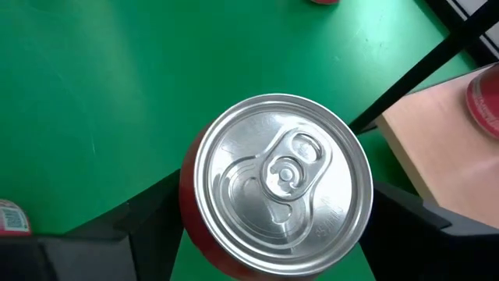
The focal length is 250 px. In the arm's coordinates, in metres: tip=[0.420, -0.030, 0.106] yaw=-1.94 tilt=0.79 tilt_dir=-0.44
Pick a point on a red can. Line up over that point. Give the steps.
Red can: at (281, 179)
Where the gripper would land: (272, 181)
Error right in the image ≈ -0.004 m
Error up in the image ≈ -0.009 m
Image right, in the arm's axes = (cos(yaw), sin(yaw)) = (cos(-1.94), sin(-1.94)) = (-0.361, -0.933)
Image up, in the arm's axes = (-sin(yaw), cos(yaw)) = (0.933, -0.361)
Move = error right × image right + error up × image up = -0.004 × (-0.361, -0.933) + (-0.009) × (0.933, -0.361) = (-0.007, 0.007) m
New position = tip + move = (0.420, -0.030) + (-0.007, 0.007) = (0.413, -0.023) m
Distance to move = √((-0.007)² + 0.007²) = 0.010 m
Lined up before moving (within 0.02 m)? 0.010 < 0.02, so yes
